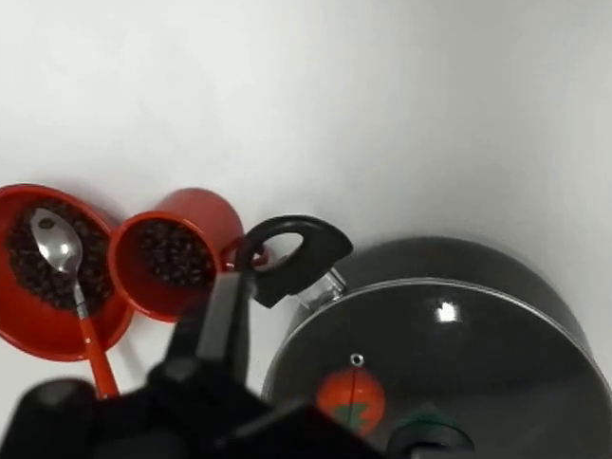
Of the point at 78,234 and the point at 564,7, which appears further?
the point at 78,234

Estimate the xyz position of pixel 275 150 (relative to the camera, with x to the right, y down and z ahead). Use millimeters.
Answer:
(-24, -63, 555)

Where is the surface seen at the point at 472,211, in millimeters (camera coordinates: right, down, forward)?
(130, -15, 544)

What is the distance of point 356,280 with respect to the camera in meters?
0.489

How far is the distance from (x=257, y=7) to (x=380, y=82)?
10.8 centimetres

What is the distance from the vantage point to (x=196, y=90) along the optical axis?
21.55 inches

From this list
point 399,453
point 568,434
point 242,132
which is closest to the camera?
point 399,453

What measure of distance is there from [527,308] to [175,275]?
0.273m

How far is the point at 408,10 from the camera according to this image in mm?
497

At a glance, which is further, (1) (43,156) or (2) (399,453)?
(1) (43,156)

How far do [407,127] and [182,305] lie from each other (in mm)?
224

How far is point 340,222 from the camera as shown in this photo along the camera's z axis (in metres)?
0.567

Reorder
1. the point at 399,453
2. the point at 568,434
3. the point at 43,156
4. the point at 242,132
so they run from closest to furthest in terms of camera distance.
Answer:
the point at 399,453 < the point at 568,434 < the point at 242,132 < the point at 43,156

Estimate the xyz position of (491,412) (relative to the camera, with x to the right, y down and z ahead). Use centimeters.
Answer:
(13.7, 13.6, 51.9)

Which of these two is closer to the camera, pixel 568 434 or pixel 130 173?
pixel 568 434

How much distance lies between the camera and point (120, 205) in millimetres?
602

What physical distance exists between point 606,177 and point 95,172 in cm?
41.1

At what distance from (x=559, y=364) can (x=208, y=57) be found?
340mm

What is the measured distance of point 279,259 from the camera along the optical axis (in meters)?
0.500

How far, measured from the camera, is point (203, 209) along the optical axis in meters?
0.531

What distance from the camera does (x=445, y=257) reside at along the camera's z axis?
50.4 cm

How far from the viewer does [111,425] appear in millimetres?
109

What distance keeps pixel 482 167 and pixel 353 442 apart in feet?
1.512
